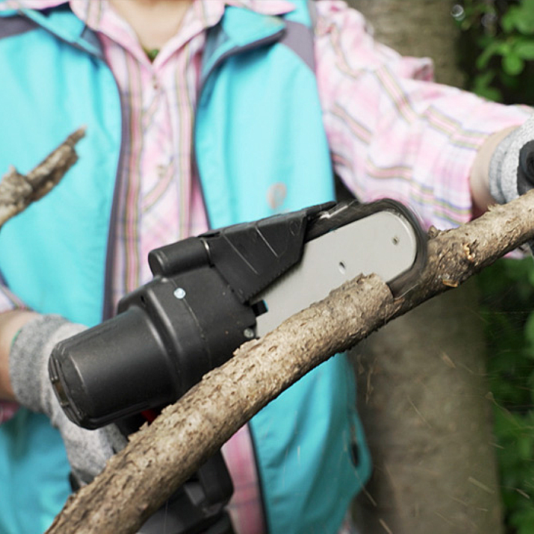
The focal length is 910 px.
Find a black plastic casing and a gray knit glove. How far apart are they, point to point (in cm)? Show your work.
Black plastic casing: at (175, 320), depth ≈ 58.1 cm
Gray knit glove: at (46, 401), depth ≈ 74.2 cm
Difference across the image ≈ 14.2 cm
Depth difference = 74.2 − 58.1 = 16.1 cm
Total distance = √(difference across the image² + depth difference²) = √(14.2² + 16.1²) = 21.5 cm
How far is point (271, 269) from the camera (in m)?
0.563
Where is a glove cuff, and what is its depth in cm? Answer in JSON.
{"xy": [37, 360], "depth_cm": 74.2}
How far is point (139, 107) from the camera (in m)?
0.862
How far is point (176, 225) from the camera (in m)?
0.830
